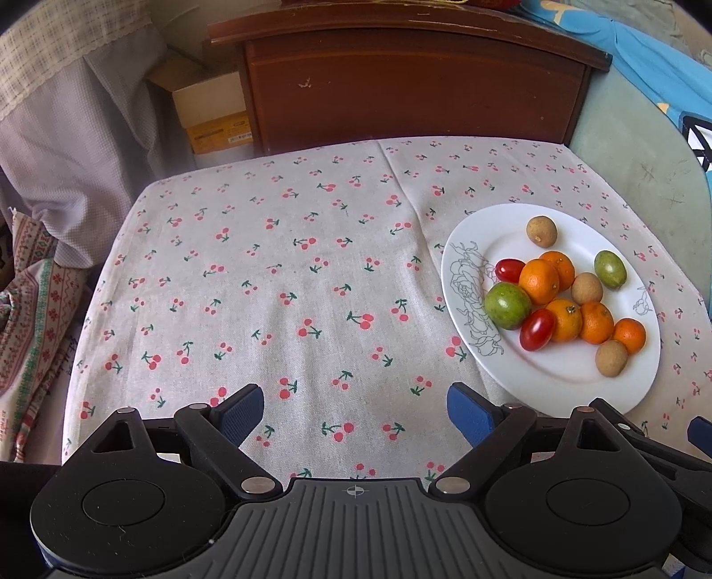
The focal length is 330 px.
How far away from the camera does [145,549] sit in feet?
0.12

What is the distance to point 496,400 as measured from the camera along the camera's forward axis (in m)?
0.19

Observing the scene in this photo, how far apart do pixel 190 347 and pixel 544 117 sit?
49.8 centimetres

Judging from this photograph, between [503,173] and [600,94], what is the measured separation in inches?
8.98

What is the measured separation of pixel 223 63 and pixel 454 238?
0.69 metres

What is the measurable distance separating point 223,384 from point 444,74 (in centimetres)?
38.5

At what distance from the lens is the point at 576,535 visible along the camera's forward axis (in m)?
0.04

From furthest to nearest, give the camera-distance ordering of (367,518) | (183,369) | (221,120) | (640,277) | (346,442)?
(221,120) → (640,277) → (183,369) → (346,442) → (367,518)

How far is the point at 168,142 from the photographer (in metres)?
0.43

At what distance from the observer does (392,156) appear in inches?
13.01

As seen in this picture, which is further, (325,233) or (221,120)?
(221,120)

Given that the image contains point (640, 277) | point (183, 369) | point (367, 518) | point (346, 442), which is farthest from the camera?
point (640, 277)

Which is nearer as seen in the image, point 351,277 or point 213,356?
point 213,356

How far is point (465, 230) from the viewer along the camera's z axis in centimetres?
25.4

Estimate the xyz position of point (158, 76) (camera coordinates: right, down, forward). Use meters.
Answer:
(-0.331, -0.386, 0.380)

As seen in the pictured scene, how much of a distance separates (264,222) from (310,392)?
16.2cm

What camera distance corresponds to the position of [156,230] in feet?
0.93

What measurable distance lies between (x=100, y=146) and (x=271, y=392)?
438mm

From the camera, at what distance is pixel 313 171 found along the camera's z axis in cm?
32.2

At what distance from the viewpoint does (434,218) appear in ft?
0.91

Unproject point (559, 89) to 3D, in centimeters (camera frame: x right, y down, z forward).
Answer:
(27.0, -29.2, 31.1)

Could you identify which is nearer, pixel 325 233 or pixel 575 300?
pixel 575 300

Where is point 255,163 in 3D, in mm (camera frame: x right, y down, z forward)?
(-112, -160, 333)
